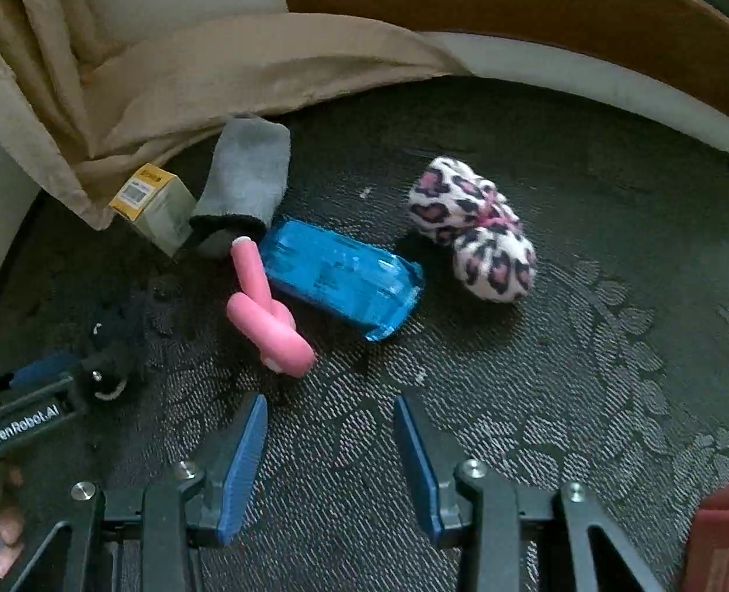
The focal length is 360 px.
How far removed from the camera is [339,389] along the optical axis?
185mm

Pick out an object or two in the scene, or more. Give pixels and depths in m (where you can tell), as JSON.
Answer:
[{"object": "container", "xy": [728, 547]}, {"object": "dark patterned carpet", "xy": [541, 389], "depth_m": 0.171}, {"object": "beige curtain", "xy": [243, 62], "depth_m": 0.247}]

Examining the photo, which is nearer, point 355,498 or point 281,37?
point 355,498

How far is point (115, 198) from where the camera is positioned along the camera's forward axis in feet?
0.659

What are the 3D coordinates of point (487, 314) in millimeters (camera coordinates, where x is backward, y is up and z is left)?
(-193, -10, -69)

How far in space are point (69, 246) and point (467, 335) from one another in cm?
35.1

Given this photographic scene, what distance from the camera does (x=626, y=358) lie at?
171 millimetres

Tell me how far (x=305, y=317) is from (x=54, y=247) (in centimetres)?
29.1

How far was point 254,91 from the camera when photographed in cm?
26.2

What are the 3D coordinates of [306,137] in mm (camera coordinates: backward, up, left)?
(-266, 127, 44)

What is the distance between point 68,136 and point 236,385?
26.3cm

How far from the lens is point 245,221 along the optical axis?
197 millimetres

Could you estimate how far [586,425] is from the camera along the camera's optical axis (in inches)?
6.25

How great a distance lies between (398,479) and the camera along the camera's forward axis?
0.532ft

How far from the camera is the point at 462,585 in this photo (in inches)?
1.84

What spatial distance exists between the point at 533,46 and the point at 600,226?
18.9 centimetres

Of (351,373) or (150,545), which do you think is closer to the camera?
(150,545)

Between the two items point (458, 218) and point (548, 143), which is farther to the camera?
point (548, 143)
